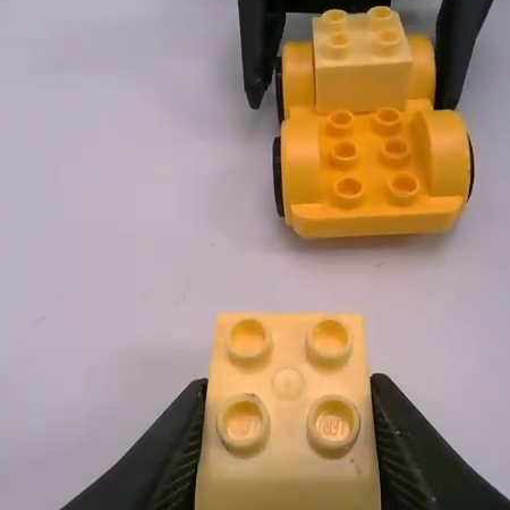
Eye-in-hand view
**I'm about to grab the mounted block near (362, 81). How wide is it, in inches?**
Around 1.2 inches.

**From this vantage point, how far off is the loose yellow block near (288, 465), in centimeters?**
Around 7.6 centimeters.

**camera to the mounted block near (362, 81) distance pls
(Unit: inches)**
Around 5.6 inches.

